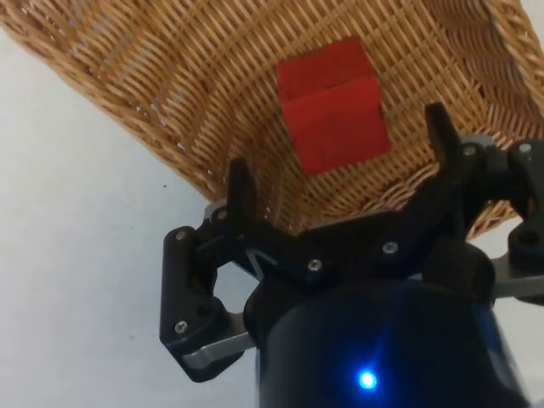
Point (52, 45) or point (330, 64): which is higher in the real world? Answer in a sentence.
Of point (52, 45) and point (330, 64), point (52, 45) is higher.
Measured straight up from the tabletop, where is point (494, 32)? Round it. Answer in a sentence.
Relative to the tabletop, the height of point (494, 32) is 6 cm.
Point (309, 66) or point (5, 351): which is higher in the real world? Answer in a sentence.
The one that's higher is point (309, 66).
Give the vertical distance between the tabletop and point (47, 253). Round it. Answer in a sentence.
Relative to the tabletop, the height of point (47, 253) is 0 cm.
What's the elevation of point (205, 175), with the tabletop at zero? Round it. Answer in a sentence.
Point (205, 175) is 6 cm above the tabletop.
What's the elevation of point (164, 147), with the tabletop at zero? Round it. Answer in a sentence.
Relative to the tabletop, the height of point (164, 147) is 6 cm.
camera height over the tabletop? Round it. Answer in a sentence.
The lens's height over the tabletop is 30 cm.
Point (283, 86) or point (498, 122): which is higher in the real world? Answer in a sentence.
Of point (283, 86) and point (498, 122), point (283, 86) is higher.
